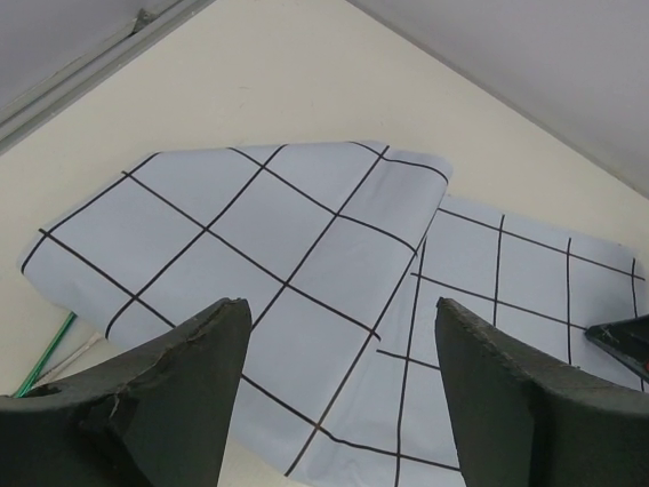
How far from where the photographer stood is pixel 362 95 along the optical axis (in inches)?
20.20

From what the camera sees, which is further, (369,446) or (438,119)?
(438,119)

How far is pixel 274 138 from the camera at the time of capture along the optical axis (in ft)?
1.52

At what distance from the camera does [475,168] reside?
0.51m

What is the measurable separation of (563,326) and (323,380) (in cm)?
25.6

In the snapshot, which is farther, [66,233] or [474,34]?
[474,34]

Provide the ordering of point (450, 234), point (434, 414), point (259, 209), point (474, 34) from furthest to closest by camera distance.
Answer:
point (474, 34) → point (450, 234) → point (259, 209) → point (434, 414)

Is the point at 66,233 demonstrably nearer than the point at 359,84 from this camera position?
Yes

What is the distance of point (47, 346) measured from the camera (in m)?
0.34

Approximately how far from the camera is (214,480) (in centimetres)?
11.6

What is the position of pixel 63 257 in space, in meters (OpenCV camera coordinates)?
(-0.193, 0.011, 0.334)

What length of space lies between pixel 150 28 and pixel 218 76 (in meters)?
0.11

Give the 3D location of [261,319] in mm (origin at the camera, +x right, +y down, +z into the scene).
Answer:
(-53, 64, 378)

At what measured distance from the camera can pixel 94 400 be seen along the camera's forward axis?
2.59 inches

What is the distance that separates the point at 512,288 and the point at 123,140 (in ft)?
1.33

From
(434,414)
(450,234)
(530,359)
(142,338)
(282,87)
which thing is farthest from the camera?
(282,87)

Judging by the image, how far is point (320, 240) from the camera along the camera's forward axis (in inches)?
16.65

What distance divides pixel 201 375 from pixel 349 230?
1.096 ft

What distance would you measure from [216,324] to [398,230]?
329 millimetres

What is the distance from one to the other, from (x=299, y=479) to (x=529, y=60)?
0.52 m

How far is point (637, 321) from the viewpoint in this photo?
15.77 inches

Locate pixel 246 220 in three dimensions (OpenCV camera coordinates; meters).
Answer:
(-0.071, -0.021, 0.414)

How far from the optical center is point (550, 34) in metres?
0.50
